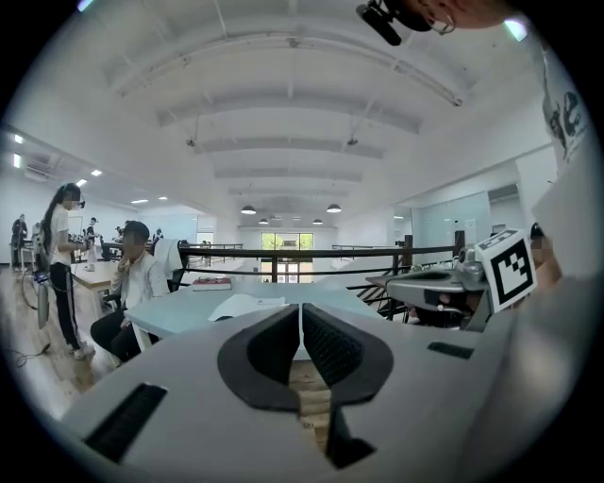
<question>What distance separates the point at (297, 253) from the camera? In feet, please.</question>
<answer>4.6 ft.</answer>
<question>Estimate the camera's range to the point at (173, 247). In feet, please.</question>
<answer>3.8 ft.</answer>
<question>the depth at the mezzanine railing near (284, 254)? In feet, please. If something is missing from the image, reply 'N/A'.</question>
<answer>4.6 ft.</answer>
